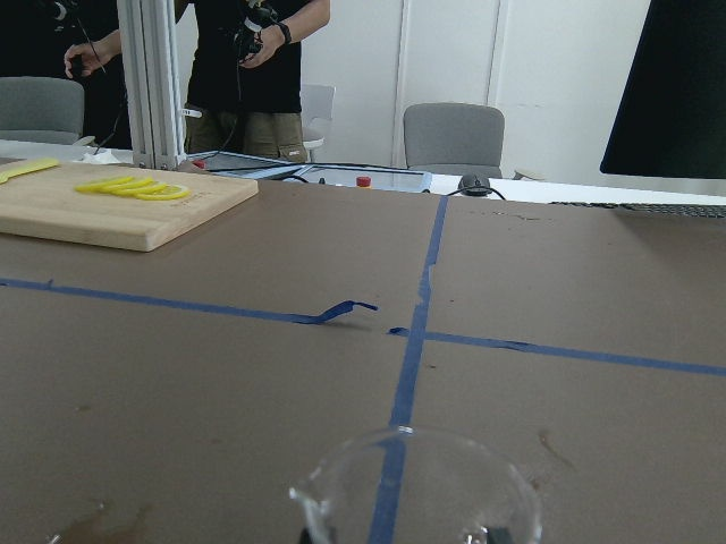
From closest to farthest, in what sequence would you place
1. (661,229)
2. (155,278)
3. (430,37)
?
(155,278), (661,229), (430,37)

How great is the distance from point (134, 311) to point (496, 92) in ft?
7.678

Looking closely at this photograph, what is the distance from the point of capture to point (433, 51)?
93.65 inches

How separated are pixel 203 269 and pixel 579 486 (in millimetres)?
313

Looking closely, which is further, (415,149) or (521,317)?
(415,149)

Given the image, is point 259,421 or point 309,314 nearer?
point 259,421

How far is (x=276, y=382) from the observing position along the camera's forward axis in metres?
0.280

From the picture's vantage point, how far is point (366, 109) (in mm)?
2518

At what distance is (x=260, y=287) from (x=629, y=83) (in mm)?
555

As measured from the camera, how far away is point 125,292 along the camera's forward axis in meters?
0.375

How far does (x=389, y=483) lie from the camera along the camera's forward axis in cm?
21.7

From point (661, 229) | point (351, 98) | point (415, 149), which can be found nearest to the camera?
point (661, 229)

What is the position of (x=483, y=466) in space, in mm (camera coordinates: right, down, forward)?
(52, 85, 228)

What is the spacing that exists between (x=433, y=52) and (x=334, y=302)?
2.267 meters

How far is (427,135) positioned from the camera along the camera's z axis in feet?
6.969

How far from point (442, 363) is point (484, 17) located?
235.1cm

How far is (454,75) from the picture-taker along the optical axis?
7.887ft

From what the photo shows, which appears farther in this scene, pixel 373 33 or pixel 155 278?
pixel 373 33

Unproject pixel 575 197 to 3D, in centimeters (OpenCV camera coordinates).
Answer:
(47.5, -16.3, 117.8)

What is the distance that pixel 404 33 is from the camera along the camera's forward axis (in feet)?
7.759

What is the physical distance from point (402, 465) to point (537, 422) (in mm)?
77

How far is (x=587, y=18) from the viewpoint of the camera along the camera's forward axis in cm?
224.1

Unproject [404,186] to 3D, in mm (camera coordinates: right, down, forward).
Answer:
(82, -171, 1070)
